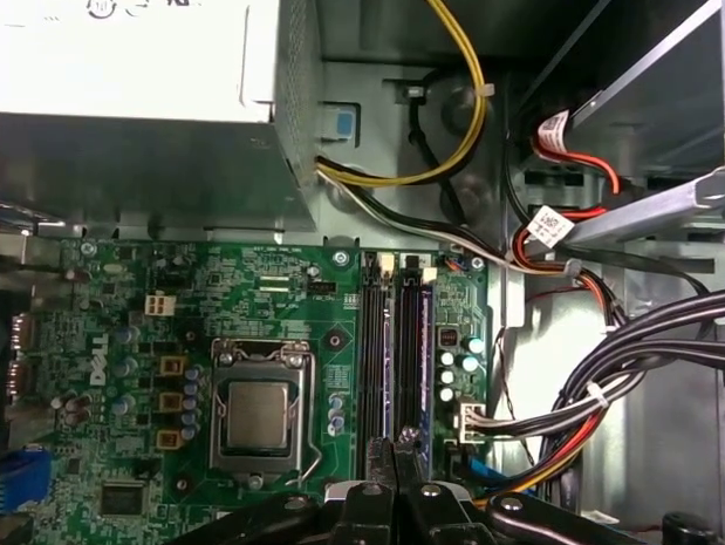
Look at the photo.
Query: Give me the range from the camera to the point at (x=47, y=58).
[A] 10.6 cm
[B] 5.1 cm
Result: A
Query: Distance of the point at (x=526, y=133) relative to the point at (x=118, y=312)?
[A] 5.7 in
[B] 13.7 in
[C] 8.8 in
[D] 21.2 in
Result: C
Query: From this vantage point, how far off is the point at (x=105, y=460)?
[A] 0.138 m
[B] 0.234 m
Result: B
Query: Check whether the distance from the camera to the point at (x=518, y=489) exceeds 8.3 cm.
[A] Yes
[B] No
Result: A
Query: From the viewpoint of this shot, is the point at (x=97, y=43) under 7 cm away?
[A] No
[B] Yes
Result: A
